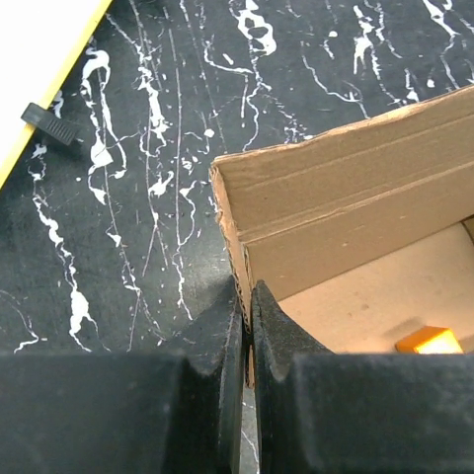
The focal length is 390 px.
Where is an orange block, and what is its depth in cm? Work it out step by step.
Position in the image: (431, 340)
Endpoints: (403, 339), (455, 339)
Span in the image = 455 - 403 = 52 px
Real span ~ 3.3 cm
Depth = focal length * real span / span in the image = 390 * 3.3 / 52 = 24.8 cm
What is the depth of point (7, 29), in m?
0.25
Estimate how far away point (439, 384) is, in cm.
3.2
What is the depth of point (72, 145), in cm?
27.6
